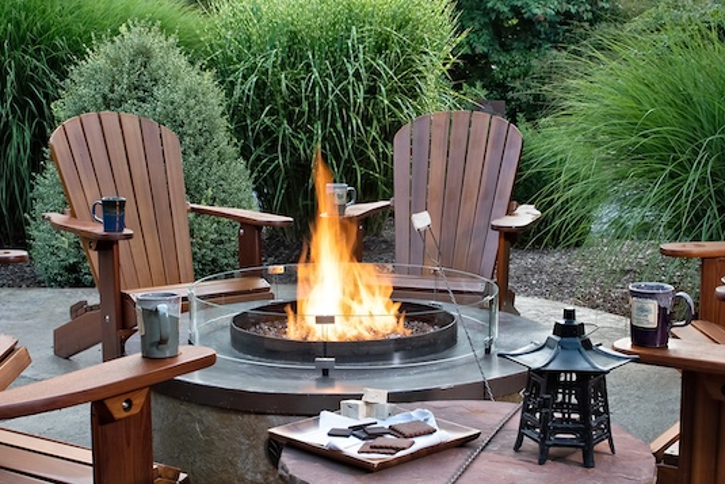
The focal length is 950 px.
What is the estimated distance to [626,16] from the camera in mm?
12554

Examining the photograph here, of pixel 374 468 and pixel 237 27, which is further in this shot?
pixel 237 27

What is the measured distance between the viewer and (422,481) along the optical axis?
1.57 meters

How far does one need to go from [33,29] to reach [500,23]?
28.5 ft

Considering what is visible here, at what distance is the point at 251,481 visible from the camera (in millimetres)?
2421

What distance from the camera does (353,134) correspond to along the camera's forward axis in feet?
19.4

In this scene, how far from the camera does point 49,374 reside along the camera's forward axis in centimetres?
371

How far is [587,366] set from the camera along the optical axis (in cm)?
168

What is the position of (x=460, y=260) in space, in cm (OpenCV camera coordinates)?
(41, 8, 397)

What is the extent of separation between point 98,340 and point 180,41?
361cm

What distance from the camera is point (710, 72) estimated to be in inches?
173

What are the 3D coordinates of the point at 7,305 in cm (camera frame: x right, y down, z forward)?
(-183, 33, 495)

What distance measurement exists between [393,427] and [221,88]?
15.1 feet

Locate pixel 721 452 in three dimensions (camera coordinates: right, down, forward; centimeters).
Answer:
(71, 42, 187)

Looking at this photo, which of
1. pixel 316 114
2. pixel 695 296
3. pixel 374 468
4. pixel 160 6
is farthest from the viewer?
pixel 160 6

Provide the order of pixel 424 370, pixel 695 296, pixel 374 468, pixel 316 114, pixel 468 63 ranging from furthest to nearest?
pixel 468 63, pixel 316 114, pixel 695 296, pixel 424 370, pixel 374 468

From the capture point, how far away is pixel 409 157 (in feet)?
13.6

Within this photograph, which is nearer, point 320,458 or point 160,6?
point 320,458

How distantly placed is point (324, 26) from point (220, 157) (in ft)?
4.50

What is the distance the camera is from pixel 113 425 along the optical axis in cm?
173

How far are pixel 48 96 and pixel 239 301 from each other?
366 cm

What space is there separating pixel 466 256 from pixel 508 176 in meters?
0.38

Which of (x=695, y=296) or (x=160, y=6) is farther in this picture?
(x=160, y=6)
